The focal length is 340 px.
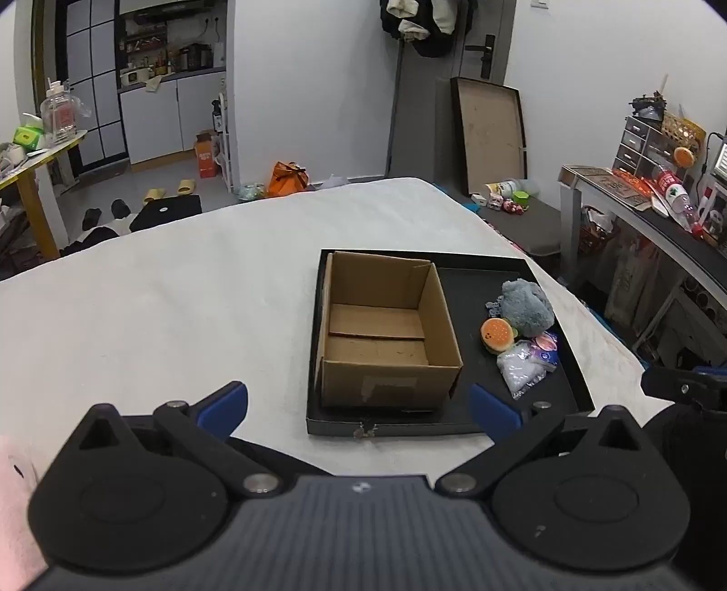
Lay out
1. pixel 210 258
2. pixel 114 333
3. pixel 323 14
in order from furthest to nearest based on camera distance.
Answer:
pixel 323 14 → pixel 210 258 → pixel 114 333

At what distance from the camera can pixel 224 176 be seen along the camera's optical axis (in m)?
1.727

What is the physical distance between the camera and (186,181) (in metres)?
1.691

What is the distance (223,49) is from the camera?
73.09 inches

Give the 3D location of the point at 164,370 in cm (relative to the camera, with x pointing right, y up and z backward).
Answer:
(-25.7, -8.9, -38.8)

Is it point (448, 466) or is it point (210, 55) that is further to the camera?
point (210, 55)

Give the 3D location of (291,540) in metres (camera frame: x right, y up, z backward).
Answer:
(-0.011, -0.038, -0.044)

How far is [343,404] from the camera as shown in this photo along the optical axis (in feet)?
1.139

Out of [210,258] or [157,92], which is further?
[157,92]

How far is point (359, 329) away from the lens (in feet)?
1.466

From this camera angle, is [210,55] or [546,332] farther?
[210,55]

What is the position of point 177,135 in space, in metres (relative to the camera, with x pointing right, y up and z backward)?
(-1.325, 1.221, -1.992)

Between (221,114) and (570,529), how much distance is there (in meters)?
1.871

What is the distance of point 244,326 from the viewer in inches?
18.05

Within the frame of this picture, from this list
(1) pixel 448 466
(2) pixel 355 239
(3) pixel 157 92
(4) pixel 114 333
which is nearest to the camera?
(1) pixel 448 466

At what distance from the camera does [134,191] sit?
1.724 meters

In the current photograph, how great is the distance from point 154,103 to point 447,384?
256.3 centimetres

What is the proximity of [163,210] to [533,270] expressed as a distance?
1260 mm

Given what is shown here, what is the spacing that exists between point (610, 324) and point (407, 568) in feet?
3.248

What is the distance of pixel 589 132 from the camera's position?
74.2 cm

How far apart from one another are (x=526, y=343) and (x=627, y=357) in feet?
0.722

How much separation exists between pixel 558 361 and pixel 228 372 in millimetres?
467

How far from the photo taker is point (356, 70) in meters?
1.353
